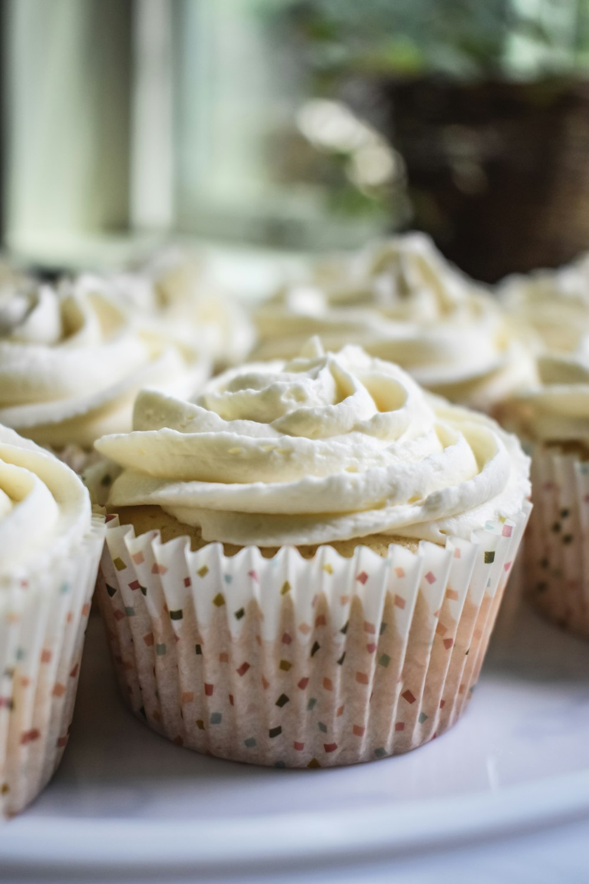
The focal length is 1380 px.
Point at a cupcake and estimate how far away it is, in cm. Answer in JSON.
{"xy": [308, 558], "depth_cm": 21.1}
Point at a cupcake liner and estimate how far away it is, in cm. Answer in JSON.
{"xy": [302, 642], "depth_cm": 21.2}
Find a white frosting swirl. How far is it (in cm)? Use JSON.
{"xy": [318, 456], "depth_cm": 21.4}
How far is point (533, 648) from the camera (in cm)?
25.6
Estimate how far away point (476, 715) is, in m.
0.231
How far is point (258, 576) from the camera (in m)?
0.207
